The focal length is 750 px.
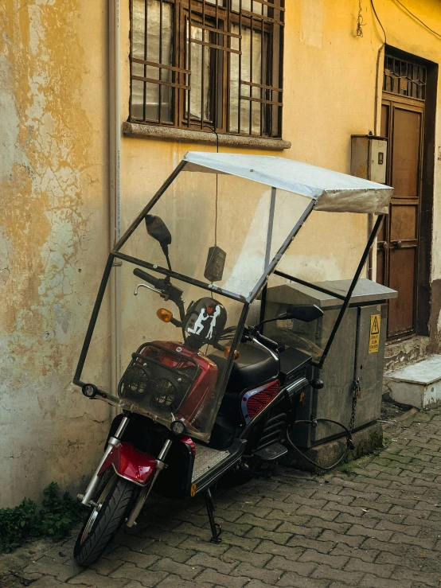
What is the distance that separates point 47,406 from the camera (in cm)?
463

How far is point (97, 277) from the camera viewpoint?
16.0ft

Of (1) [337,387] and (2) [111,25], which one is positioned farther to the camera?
(1) [337,387]

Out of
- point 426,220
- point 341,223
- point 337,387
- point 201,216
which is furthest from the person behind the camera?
point 426,220

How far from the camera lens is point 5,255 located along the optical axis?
14.2 feet

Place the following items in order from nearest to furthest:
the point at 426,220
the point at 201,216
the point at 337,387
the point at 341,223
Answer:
the point at 201,216 → the point at 337,387 → the point at 341,223 → the point at 426,220

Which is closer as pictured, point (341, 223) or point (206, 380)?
point (206, 380)

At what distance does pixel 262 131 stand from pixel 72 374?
280cm

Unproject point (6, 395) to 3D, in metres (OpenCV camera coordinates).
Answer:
(-1.24, 0.59, 4.39)

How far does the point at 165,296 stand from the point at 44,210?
0.92 meters

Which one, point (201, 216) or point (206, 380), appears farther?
point (201, 216)

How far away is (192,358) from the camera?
4.16 metres

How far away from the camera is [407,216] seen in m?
8.88

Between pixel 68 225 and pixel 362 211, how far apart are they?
6.02 feet

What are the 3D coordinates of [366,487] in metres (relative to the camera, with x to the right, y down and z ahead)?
(1.06, 1.41, 5.49)

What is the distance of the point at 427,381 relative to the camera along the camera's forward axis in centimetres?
755

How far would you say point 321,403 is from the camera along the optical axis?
5652mm

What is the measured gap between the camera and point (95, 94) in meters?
4.79

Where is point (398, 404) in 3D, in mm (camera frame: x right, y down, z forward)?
(1798, 1118, 7617)

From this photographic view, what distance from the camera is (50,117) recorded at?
453cm

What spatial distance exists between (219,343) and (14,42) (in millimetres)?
2067

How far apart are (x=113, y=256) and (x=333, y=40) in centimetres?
388

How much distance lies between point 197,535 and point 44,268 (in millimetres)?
1866
